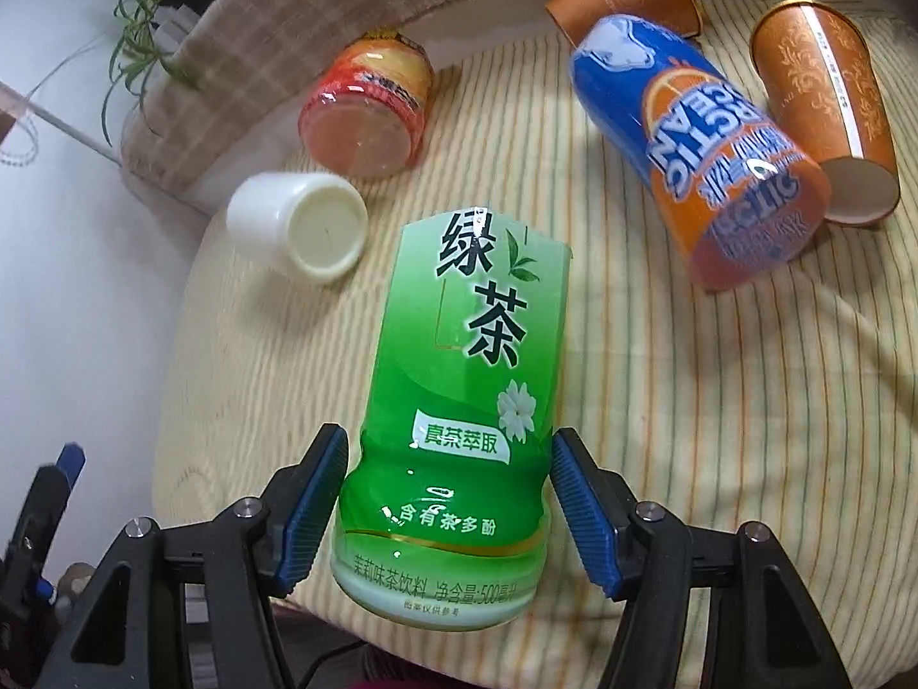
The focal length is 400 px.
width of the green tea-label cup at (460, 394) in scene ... 5.3 centimetres
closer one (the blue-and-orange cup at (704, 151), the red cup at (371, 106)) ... the blue-and-orange cup
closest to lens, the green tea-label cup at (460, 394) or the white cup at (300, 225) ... the green tea-label cup
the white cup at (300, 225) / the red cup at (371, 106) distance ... 8.6 centimetres
